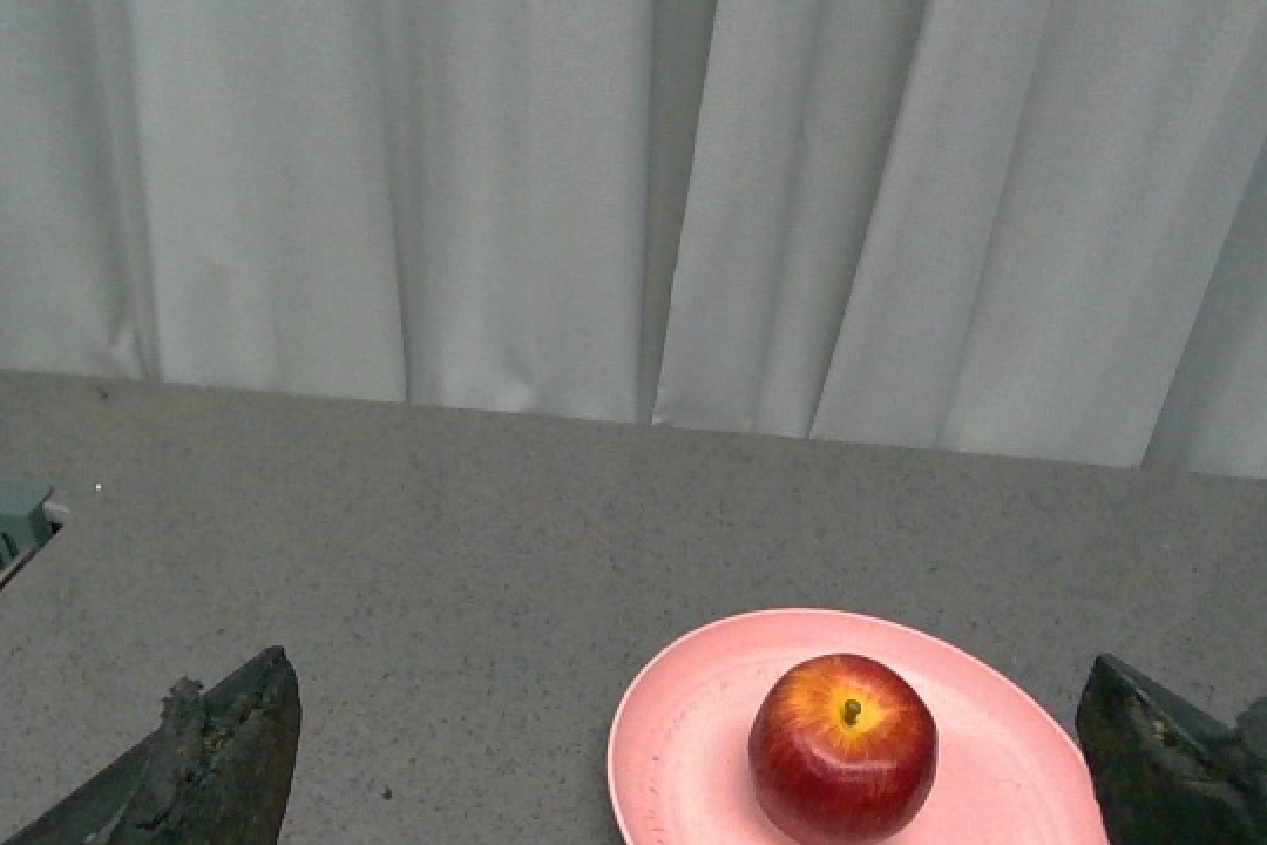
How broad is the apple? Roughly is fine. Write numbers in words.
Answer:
seven centimetres
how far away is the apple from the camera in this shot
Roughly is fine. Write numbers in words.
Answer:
thirty-eight centimetres
